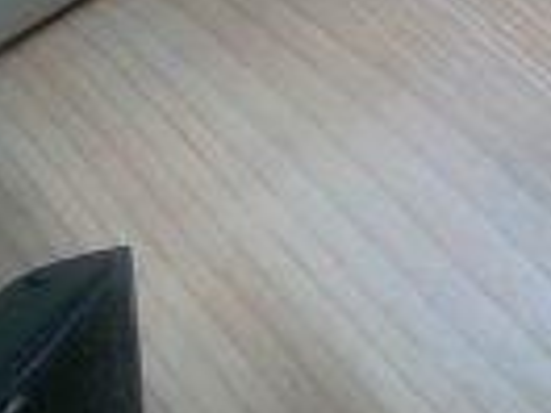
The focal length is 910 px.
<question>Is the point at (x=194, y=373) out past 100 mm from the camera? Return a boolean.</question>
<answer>true</answer>
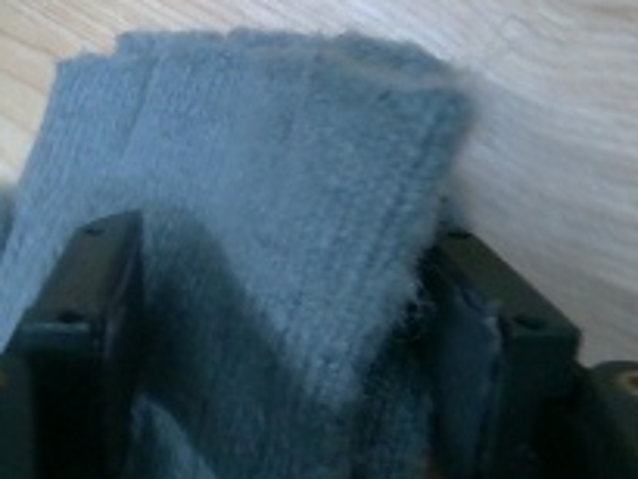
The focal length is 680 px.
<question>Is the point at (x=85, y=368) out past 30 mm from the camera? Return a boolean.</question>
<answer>true</answer>
